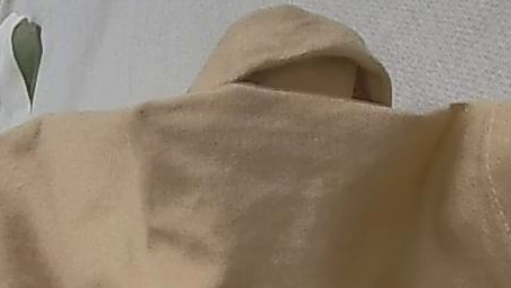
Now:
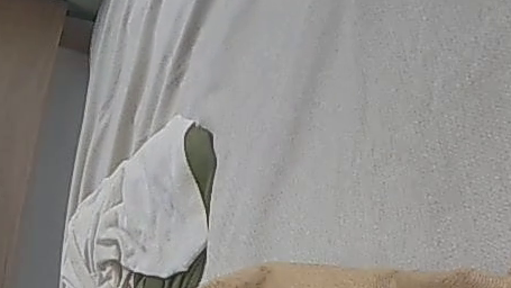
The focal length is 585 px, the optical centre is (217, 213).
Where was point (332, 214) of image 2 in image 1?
[126, 80]
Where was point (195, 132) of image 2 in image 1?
[24, 26]
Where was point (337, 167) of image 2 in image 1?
[133, 33]
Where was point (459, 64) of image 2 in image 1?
out of view
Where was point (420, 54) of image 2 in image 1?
out of view
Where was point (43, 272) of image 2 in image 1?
out of view
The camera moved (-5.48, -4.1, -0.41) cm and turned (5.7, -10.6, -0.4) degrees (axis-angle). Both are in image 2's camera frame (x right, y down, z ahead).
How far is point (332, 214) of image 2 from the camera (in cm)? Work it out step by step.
Match in image 1: (126, 80)
Lens distortion: small
With the camera's turn undone = (126, 80) rotated by (-5.7, 10.6, 0.4) degrees = (236, 141)
Disparity in x = 236 - 332 = -96 px
Pixels from centre = 236 - 217 = 19 px
Depth = (focal length * move right - pixels from centre * move ahead) / disparity = (585 * (-5.48) - 19 * (-0.41)) / (-96) = (-3205.8 - (-7.79)) / (-96) = -3198.01 / (-96) = 33.3 cm
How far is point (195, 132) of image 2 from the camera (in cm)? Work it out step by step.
Match in image 1: (24, 26)
Lens distortion: too large to triangulate
Depth ~ 53.0 cm
